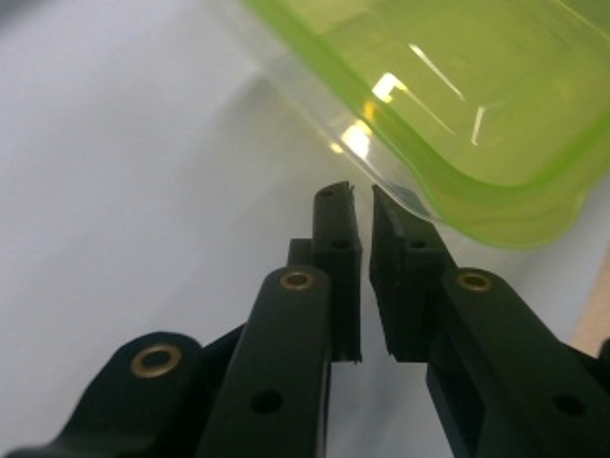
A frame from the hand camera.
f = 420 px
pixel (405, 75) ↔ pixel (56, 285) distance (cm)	12.8
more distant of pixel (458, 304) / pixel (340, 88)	pixel (340, 88)
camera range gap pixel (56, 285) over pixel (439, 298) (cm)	4.1
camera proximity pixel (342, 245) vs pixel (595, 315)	pixel (342, 245)
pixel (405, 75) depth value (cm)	14.6
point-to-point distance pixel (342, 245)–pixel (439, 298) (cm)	2.1
